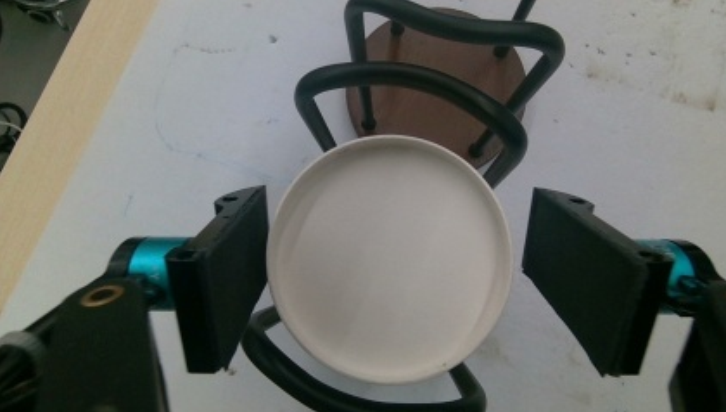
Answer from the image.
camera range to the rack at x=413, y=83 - 100 millimetres.
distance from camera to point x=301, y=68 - 245 millimetres.
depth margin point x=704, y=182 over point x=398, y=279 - 125 millimetres.
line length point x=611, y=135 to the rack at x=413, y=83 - 180 millimetres.
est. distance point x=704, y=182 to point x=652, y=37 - 94 millimetres.
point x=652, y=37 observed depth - 229 millimetres.
